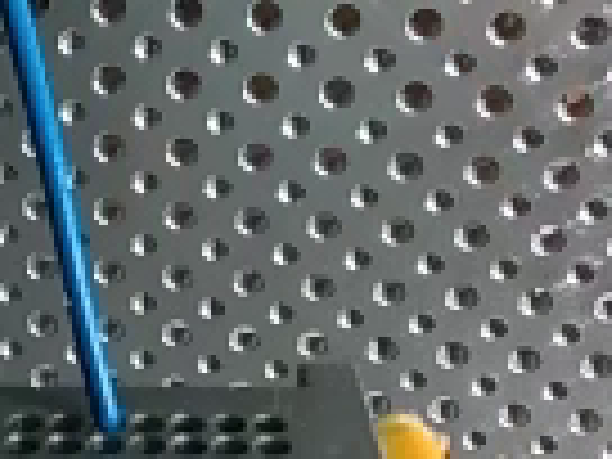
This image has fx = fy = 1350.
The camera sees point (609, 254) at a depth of 38.2 cm.
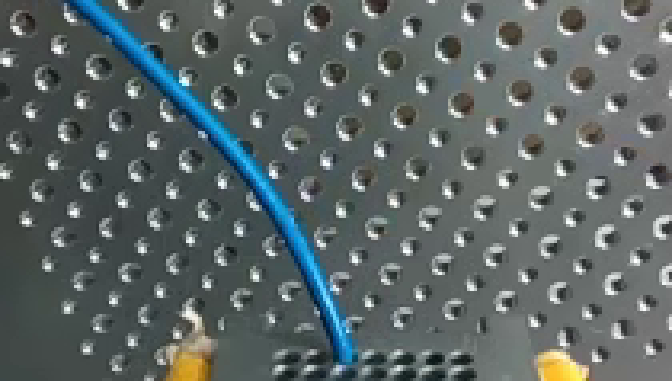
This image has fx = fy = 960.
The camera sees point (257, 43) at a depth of 32.9 cm.
